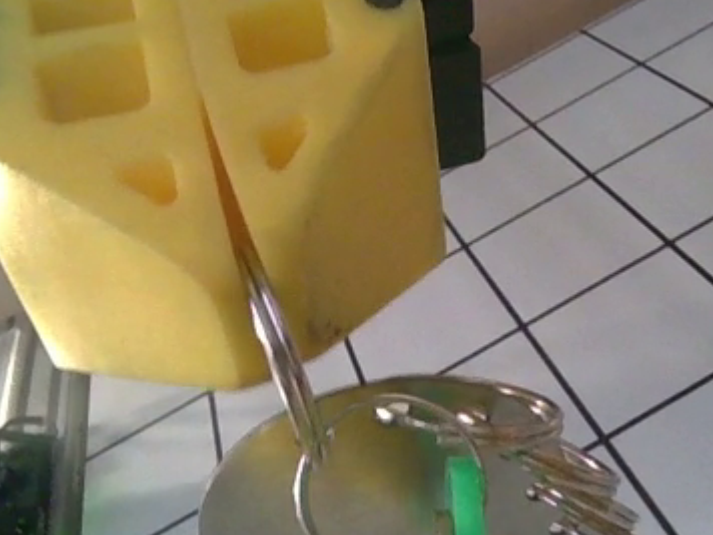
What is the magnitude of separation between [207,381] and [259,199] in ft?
0.063

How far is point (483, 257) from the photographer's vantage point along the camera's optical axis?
0.523 meters

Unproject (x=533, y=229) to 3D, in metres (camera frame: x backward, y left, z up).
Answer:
(-0.520, -0.119, 0.025)

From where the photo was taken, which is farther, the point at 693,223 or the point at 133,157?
the point at 693,223

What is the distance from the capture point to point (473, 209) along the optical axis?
57.0cm

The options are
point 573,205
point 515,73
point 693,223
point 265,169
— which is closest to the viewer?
point 265,169

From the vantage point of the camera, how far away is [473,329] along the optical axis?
18.71 inches

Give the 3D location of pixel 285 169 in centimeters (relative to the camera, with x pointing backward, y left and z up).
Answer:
(-7.3, 0.6, 0.9)

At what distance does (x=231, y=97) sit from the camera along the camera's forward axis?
78 mm

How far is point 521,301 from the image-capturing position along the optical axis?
47.4 centimetres

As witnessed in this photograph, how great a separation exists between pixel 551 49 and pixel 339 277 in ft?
2.229

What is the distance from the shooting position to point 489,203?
1.861 feet

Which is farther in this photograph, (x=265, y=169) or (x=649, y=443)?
(x=649, y=443)

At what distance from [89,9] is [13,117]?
0.70 inches

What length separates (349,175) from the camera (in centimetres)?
7.5

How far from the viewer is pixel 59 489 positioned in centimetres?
53.5

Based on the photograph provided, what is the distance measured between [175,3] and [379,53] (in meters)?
0.023

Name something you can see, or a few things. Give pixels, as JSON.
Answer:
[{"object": "thin silvery keyring", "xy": [273, 337]}, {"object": "smaller ring", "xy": [327, 499]}]
